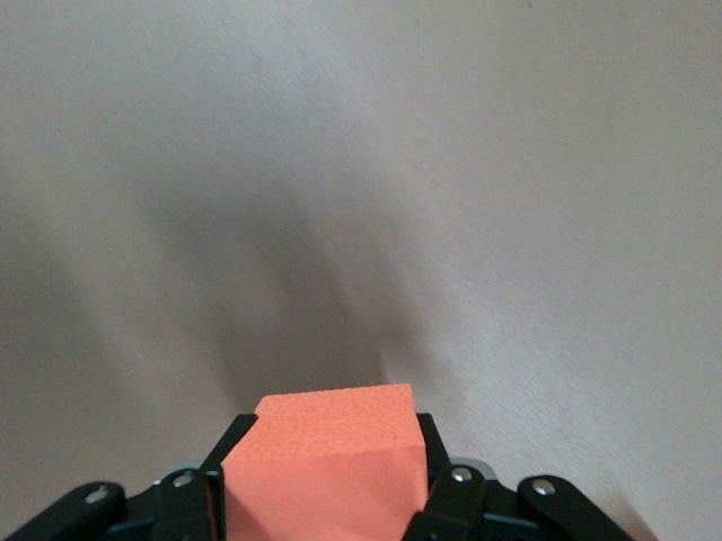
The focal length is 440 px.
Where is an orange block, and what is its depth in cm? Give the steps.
Location: (329, 464)
Edge pixels: (225, 473), (425, 460)
Span in pixels = sqrt((425 - 225)^2 + (473 - 460)^2) = 200 px
Actual span: about 5.7 cm
Depth = focal length * actual span / span in pixels = 440 * 5.7 / 200 = 12.5 cm
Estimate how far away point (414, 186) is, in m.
0.216
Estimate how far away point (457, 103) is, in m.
0.216
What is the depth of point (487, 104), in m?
0.215
